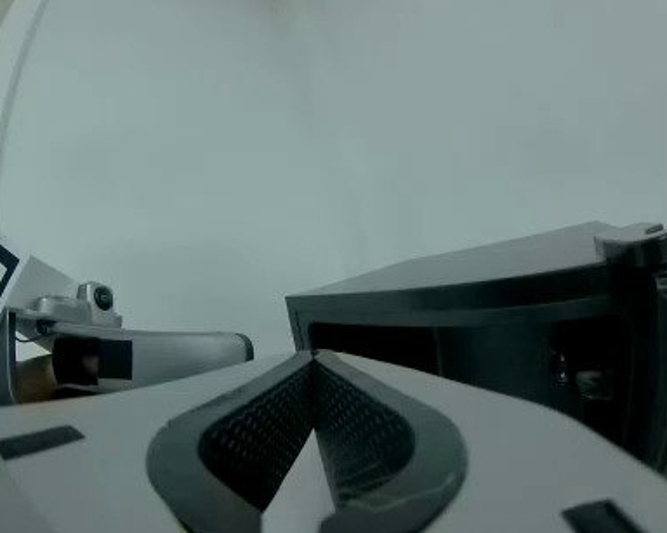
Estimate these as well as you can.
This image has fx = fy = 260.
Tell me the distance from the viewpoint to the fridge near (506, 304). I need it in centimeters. Roughly 15.7 cm from the viewpoint.
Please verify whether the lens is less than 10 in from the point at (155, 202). no
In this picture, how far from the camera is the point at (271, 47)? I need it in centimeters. Maybe 71.3 cm.
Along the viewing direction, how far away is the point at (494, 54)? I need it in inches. Close to 17.0 in.
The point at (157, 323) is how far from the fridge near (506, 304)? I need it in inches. ~22.7 in
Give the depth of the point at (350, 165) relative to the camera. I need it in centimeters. I'd estimate 76.6 cm.
